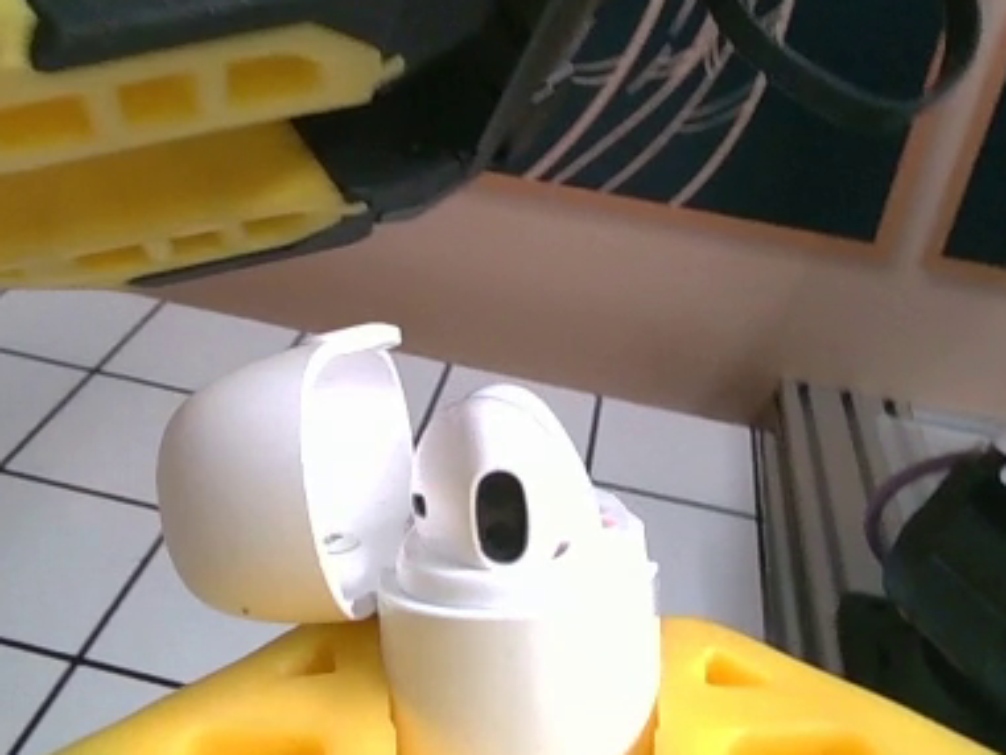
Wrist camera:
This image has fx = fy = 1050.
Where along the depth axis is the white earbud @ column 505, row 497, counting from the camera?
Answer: 7.3 centimeters
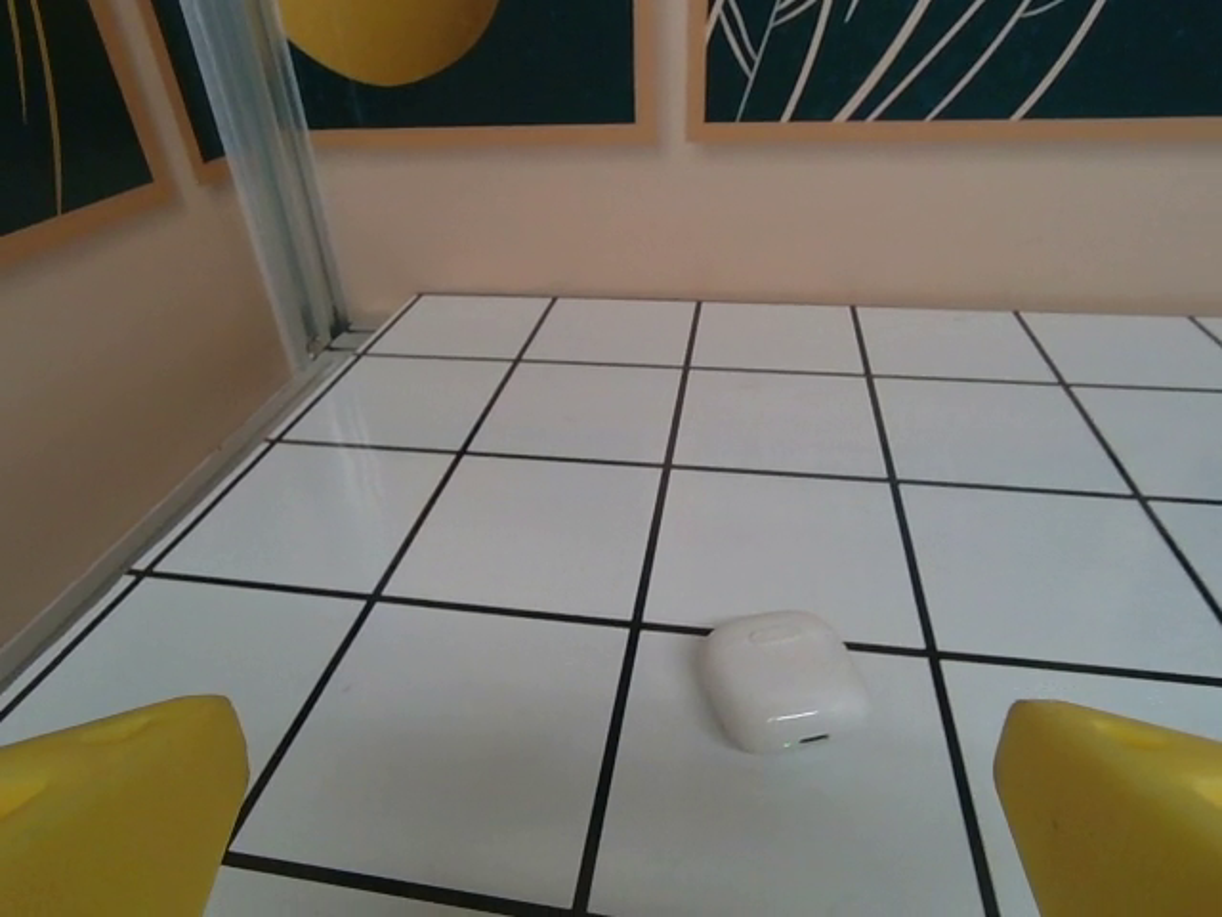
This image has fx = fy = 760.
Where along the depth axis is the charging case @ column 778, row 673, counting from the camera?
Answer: 23.0 centimeters
